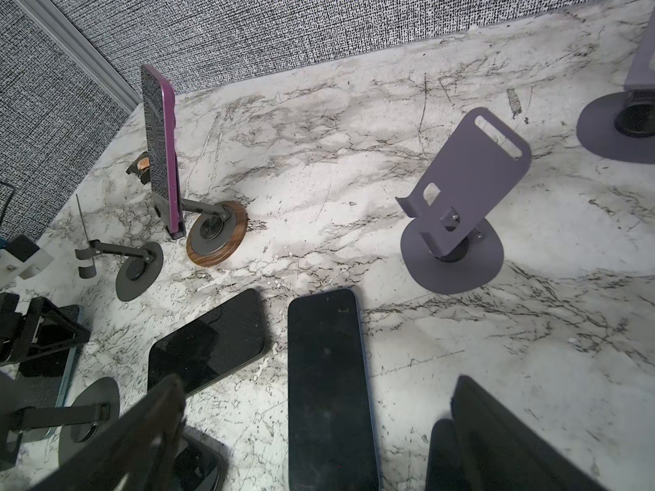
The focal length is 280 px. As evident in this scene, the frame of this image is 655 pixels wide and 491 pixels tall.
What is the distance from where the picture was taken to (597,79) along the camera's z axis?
0.969ft

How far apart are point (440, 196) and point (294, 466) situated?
0.225 m

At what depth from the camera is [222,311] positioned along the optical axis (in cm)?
30.9

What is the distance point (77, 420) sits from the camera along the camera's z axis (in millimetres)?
279

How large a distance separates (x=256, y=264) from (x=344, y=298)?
0.128 m

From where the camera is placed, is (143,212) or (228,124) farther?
(228,124)

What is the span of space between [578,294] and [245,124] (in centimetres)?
51.2

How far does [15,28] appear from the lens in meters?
0.510

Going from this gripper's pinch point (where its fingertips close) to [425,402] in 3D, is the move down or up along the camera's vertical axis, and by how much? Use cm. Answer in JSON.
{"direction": "down", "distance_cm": 6.4}

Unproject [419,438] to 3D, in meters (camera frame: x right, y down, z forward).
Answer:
(0.067, 0.131, 0.207)

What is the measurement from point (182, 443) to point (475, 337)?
274mm

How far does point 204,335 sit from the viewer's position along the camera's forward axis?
0.304 meters

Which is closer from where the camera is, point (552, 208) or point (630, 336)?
point (630, 336)

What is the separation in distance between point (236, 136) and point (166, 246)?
0.718 ft

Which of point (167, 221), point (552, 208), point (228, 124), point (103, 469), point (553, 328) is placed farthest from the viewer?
point (228, 124)

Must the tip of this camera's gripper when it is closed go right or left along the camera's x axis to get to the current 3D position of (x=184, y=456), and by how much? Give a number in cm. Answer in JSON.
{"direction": "left", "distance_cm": 12.7}

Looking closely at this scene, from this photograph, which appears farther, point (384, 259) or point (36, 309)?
point (36, 309)

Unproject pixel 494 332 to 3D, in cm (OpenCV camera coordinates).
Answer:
(13.1, 6.4, 22.1)

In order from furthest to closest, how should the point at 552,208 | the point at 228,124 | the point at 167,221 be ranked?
the point at 228,124 > the point at 167,221 > the point at 552,208

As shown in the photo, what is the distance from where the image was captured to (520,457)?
66mm

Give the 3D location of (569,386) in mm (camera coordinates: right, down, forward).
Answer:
(164, 89, 193)

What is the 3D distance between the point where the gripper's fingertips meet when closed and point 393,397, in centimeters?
15.3

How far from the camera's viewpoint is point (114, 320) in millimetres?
376

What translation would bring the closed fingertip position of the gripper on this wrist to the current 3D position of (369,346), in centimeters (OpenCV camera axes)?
(3.9, 3.5, 15.1)

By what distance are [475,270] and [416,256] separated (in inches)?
2.04

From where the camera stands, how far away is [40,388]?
0.341 metres

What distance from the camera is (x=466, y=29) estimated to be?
39.6cm
